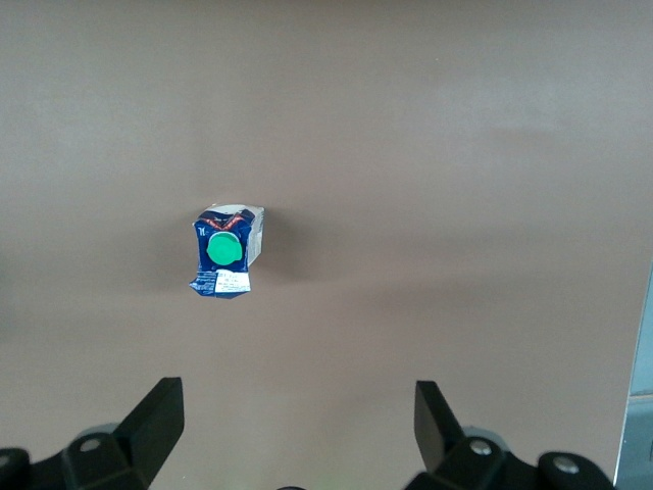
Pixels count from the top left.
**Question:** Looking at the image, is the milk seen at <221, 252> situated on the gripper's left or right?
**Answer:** left

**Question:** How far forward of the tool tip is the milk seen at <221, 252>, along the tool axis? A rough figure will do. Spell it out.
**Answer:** two hundred forty-one millimetres

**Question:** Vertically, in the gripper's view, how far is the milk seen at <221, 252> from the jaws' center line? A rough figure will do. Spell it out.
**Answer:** twenty-six millimetres up

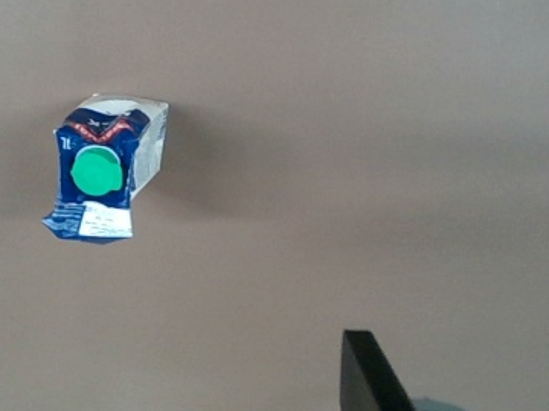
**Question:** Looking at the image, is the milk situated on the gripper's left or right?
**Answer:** left

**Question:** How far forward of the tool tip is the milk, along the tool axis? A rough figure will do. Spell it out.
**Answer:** two hundred thirty-seven millimetres

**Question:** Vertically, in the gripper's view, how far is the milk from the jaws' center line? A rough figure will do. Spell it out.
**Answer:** five millimetres up

